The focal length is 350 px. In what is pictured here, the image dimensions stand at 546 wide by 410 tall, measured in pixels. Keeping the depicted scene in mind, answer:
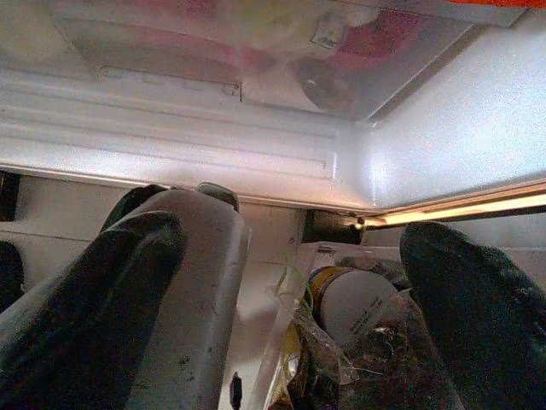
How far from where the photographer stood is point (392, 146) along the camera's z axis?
16.62 inches

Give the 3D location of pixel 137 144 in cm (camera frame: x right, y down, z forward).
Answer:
(-17.8, -7.5, 45.2)

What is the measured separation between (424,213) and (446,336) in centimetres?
28.6

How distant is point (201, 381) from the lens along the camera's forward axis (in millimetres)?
101

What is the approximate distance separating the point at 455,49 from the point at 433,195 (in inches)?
5.08

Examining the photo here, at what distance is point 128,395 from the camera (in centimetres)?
7.2

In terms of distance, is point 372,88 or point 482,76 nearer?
point 482,76

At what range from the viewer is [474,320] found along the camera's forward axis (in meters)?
0.07

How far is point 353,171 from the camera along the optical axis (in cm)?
47.2

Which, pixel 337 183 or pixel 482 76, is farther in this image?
pixel 337 183

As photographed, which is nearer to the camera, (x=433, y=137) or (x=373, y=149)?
(x=433, y=137)

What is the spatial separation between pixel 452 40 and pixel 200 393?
1.058ft

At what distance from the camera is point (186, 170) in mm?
458

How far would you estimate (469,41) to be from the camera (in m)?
0.27

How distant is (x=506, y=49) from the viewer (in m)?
0.24

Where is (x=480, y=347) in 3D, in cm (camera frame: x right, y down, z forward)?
(4.2, 3.0, 7.0)

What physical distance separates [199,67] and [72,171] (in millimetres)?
212

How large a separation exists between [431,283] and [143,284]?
0.07 metres

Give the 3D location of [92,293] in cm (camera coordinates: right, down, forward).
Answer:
(-3.2, 1.6, 6.1)

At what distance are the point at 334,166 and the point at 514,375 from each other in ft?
1.38

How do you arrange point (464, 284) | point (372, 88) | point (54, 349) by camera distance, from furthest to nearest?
point (372, 88) → point (464, 284) → point (54, 349)

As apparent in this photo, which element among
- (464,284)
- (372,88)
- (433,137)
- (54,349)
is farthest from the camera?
(372,88)

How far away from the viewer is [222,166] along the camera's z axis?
461mm
